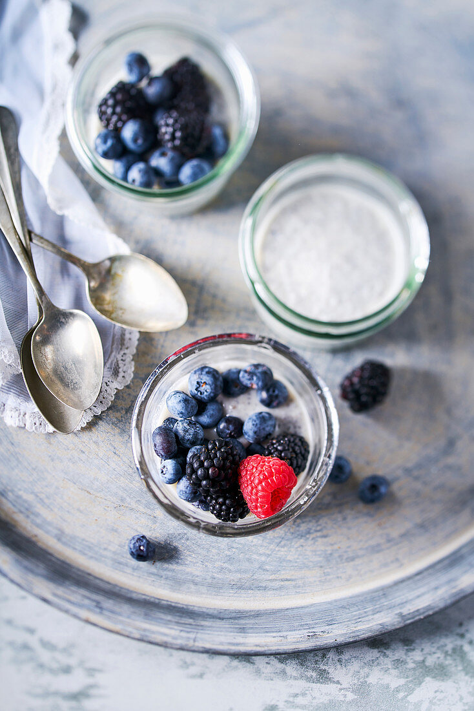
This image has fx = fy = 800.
- How wide must the gripper open to fit around the silver spoon at pixel (129,290)?
- about 31 mm
- Please work out how wide the glass jar at pixel (244,355) is.
- about 85 mm
- The silver spoon at pixel (129,290) is how far from the glass jar at pixel (244,355)?
- about 57 mm
- the red raspberry at pixel (266,484) how wide
- about 21 mm
- I'm about to grab the blackberry at pixel (214,468). How wide is it?
- about 21 mm
- Which is closest to the camera between the silver spoon at pixel (129,290) and the blackberry at pixel (214,468)?
- the blackberry
- Of the glass jar at pixel (244,355) and the red raspberry at pixel (266,484), which sits deeper in the scene?
- the glass jar
